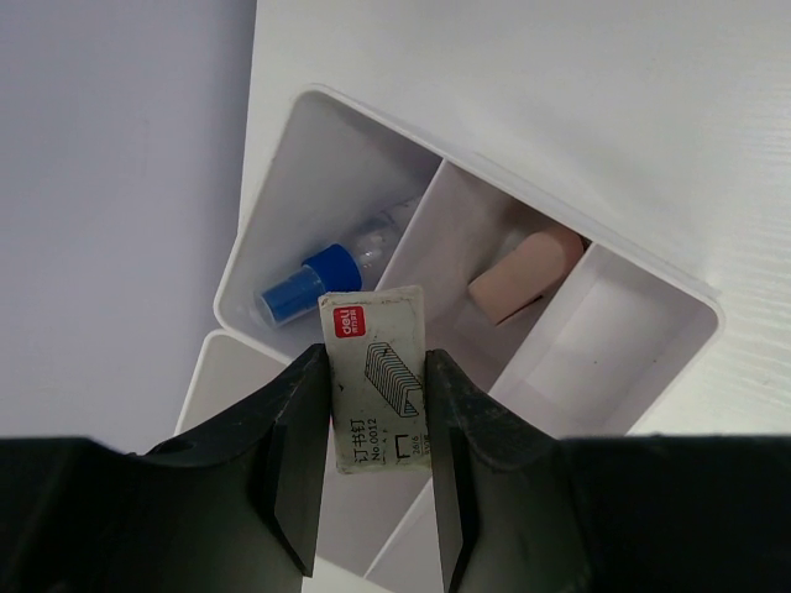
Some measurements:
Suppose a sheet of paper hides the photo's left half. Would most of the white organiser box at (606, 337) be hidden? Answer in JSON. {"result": "no"}
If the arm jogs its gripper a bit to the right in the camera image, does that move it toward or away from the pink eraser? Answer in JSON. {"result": "toward"}
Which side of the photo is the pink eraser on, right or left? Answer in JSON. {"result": "right"}
